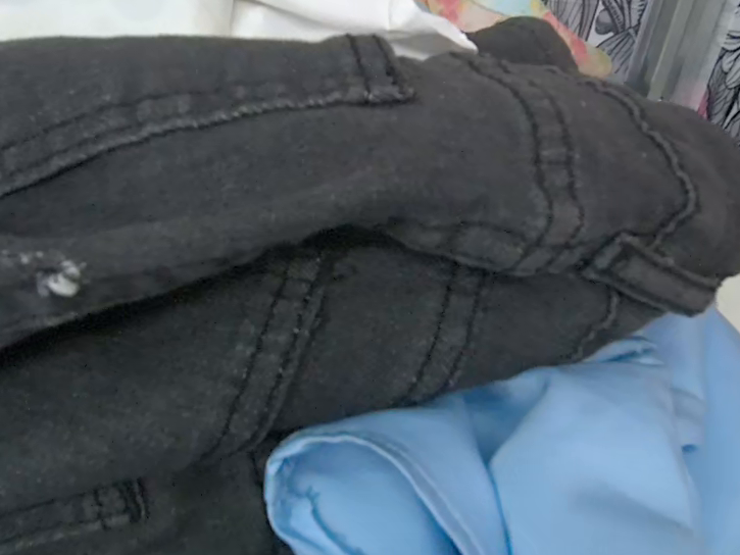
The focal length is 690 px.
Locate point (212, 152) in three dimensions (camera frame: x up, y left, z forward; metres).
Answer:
(0.022, 0.031, 0.131)

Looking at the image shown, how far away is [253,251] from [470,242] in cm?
4.2

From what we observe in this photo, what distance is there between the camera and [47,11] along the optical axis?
0.24 m

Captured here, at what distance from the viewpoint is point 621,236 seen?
151 millimetres

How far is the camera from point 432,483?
128 mm

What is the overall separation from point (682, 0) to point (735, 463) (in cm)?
33.5

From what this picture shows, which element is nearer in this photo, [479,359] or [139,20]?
[479,359]

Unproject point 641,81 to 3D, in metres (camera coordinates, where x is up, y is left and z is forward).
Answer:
(0.127, -0.186, 0.485)

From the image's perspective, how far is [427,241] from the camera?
13.4cm

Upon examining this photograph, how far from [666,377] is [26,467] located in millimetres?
143

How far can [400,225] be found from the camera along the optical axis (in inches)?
5.17

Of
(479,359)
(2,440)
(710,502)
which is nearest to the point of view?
(2,440)

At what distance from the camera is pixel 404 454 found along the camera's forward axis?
0.13 m

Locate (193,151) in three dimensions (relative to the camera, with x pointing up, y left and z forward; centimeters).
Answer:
(2.3, 3.5, 13.1)

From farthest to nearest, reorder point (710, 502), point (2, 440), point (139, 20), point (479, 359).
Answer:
point (139, 20) > point (710, 502) > point (479, 359) > point (2, 440)

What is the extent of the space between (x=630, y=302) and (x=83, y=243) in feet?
0.40

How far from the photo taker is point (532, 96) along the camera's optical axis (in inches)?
5.90

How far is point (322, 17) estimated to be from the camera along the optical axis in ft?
0.85

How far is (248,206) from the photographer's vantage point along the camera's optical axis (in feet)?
0.41

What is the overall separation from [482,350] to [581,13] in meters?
0.38

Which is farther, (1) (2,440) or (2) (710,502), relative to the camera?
(2) (710,502)
